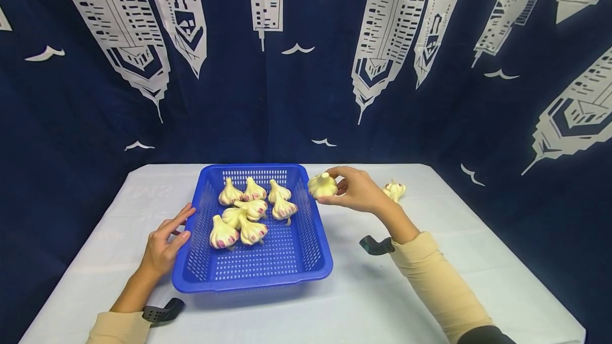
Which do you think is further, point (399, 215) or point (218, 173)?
point (218, 173)

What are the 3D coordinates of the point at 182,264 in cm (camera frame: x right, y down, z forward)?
(-20.5, 17.1, 39.4)

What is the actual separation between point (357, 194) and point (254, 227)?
24.2 cm

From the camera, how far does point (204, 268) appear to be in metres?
0.464

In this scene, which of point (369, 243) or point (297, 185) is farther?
point (297, 185)

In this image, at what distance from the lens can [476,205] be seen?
0.719 metres

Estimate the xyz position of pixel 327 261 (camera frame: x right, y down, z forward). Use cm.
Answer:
(3.9, 17.7, 43.0)

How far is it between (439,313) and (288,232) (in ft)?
1.103

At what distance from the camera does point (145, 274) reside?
0.403 m

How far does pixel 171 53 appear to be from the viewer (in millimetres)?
523

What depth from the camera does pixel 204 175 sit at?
0.579 m

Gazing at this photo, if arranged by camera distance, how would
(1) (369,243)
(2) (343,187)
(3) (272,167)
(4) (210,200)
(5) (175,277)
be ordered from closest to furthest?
1. (5) (175,277)
2. (1) (369,243)
3. (2) (343,187)
4. (4) (210,200)
5. (3) (272,167)

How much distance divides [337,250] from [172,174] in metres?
0.562

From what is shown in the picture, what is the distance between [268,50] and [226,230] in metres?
0.467

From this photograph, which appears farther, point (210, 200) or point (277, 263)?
point (210, 200)

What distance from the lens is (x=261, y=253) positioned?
1.747 feet

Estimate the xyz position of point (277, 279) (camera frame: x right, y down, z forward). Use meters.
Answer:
(-0.047, 0.196, 0.395)

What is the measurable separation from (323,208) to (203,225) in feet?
1.053

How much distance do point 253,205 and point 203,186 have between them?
0.411 feet

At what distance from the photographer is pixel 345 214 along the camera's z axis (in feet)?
2.181

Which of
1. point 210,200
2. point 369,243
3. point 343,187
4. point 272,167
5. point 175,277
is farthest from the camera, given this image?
point 272,167

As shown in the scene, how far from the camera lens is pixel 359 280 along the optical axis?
503 mm

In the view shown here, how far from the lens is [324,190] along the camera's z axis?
0.463 m
